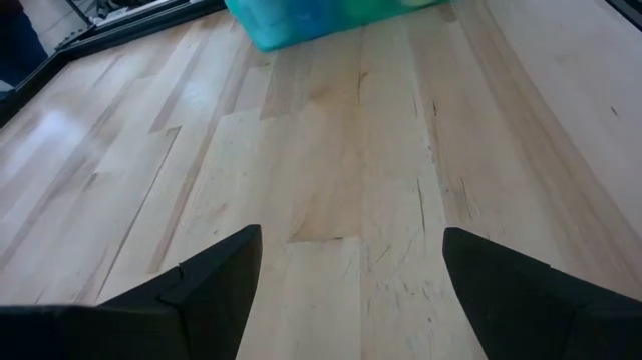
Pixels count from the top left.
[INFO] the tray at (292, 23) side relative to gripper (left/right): Left
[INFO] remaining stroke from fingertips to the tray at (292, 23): 0.268 m
